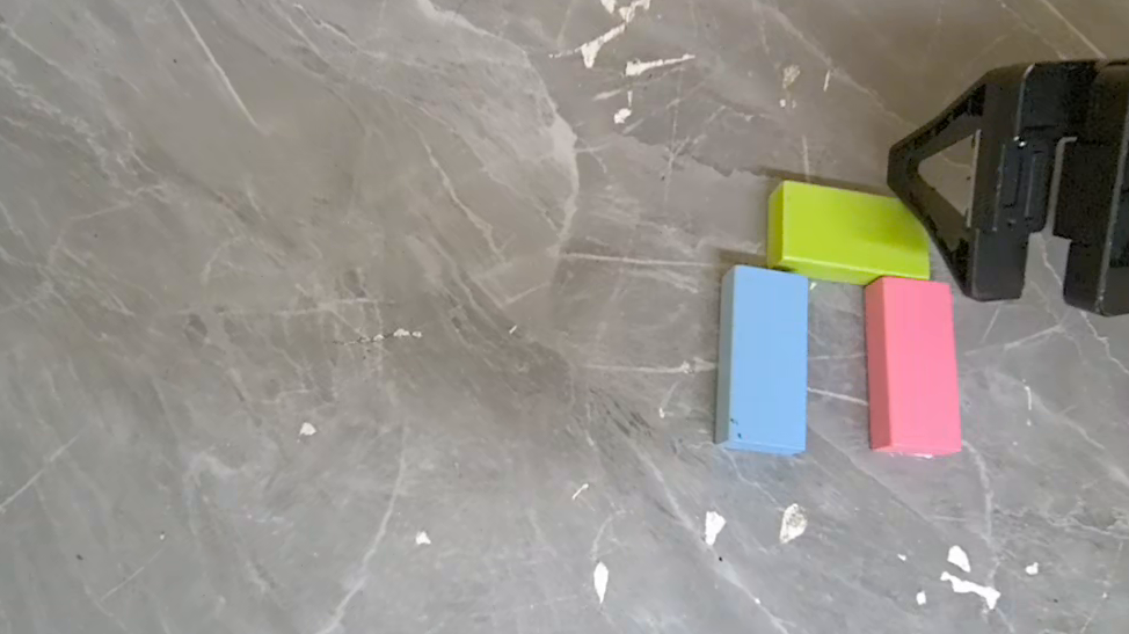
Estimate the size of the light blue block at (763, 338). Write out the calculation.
Actual span ≈ 6.1 cm
Opposite edges: (760, 451), (765, 270)
Span in the image = sqrt((765 - 760)^2 + (451 - 270)^2) = 181 px
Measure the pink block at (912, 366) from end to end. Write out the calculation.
Actual span ≈ 6.1 cm
Opposite edges: (910, 280), (916, 455)
Span in the image = sqrt((916 - 910)^2 + (455 - 280)^2) = 175 px
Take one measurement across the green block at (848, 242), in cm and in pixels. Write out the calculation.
Actual span ≈ 3.3 cm
Opposite edges: (843, 281), (856, 192)
Span in the image = sqrt((856 - 843)^2 + (281 - 192)^2) = 90 px
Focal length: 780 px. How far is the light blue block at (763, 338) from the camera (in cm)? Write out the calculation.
Depth = focal length * actual span / span in the image = 780 * 6.1 / 181 = 26.3 cm
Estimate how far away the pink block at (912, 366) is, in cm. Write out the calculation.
Depth = focal length * actual span / span in the image = 780 * 6.1 / 175 = 27.2 cm
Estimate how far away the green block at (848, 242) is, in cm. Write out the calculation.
Depth = focal length * actual span / span in the image = 780 * 3.3 / 90 = 28.6 cm
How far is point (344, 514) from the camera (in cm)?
25.0
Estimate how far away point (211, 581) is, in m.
0.238
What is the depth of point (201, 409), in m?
0.248
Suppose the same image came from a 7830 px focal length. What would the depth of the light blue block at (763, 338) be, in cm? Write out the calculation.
Depth = focal length * actual span / span in the image = 7830 * 6.1 / 181 = 263.9 cm
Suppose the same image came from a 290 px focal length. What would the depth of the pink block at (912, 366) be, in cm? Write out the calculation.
Depth = focal length * actual span / span in the image = 290 * 6.1 / 175 = 10.1 cm
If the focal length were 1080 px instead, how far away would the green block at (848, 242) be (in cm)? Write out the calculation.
Depth = focal length * actual span / span in the image = 1080 * 3.3 / 90 = 39.6 cm
